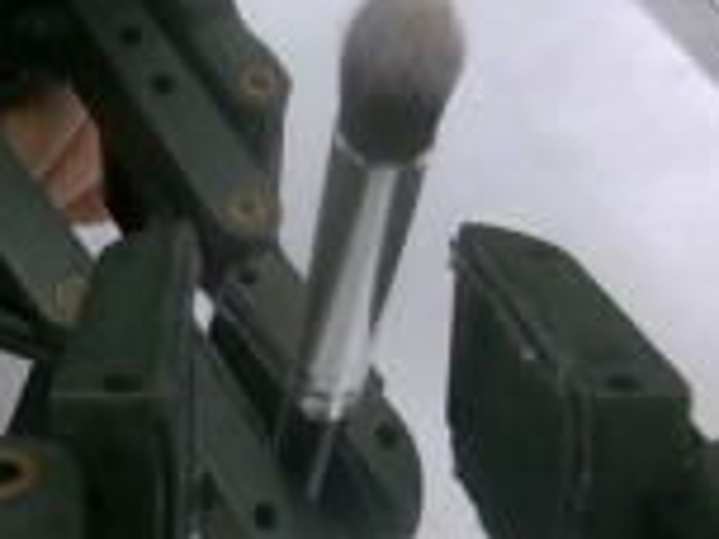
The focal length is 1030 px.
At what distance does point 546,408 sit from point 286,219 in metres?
0.239

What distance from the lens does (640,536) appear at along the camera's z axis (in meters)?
0.078

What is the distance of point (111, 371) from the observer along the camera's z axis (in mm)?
71

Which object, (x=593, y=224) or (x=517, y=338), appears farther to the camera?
(x=593, y=224)

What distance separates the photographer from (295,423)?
0.128 metres

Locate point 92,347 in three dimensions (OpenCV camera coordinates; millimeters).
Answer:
(-20, 6, 75)

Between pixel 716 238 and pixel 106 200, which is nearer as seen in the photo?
pixel 106 200

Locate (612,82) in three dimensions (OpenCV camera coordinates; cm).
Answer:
(7.9, -6.0, 33.7)

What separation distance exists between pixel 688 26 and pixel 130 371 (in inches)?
12.42

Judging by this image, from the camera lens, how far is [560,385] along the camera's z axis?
0.078 meters

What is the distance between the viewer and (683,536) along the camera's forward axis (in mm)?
72

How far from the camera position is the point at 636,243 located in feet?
0.973

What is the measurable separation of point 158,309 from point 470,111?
0.876ft

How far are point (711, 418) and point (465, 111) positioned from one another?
4.97 inches

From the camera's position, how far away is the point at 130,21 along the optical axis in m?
0.155

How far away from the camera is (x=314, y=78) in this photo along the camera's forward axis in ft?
1.164

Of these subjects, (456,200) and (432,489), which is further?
(456,200)
